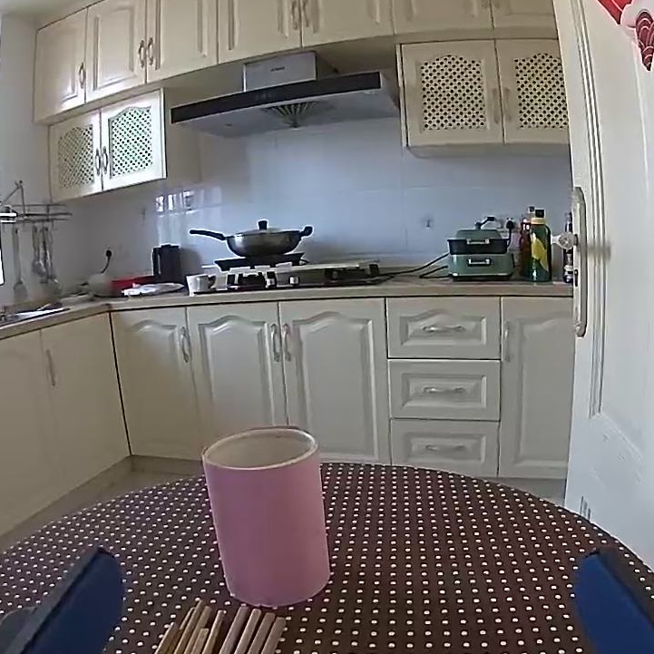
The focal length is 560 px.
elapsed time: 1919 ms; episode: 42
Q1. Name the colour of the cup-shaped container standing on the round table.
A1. The container is pink on the outside.

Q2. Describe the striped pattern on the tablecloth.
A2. The tablecloth isn't striped; it is dark brown with small white dots.

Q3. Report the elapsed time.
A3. 1919 ms

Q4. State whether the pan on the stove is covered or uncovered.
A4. The pan on the stove is covered with a lid.

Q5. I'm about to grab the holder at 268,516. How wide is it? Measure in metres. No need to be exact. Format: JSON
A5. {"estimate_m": 0.07}

